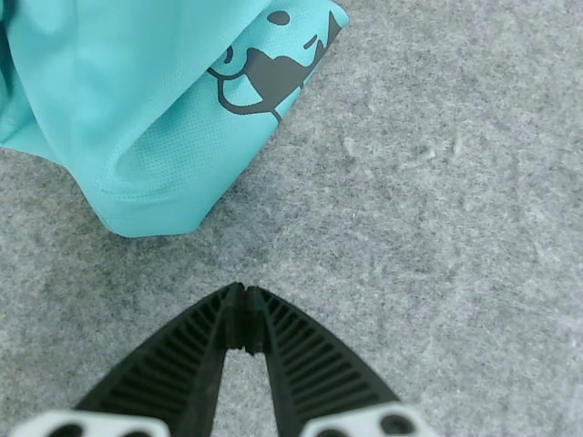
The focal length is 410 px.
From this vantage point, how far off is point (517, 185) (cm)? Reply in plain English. Relative to the camera, point (517, 185) sits at a depth of 20.2 centimetres.
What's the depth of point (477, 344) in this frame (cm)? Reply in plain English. Point (477, 344) appears at a camera distance of 18.4 centimetres.
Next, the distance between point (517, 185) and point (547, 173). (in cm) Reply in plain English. From point (517, 185) to point (547, 173) it is 1.7 centimetres.
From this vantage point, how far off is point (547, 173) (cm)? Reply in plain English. Point (547, 173) has a depth from the camera of 20.3 centimetres.
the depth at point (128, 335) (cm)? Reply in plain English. The scene depth at point (128, 335) is 18.5 centimetres.
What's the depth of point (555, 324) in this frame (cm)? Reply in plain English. The camera is separated from point (555, 324) by 18.6 centimetres.
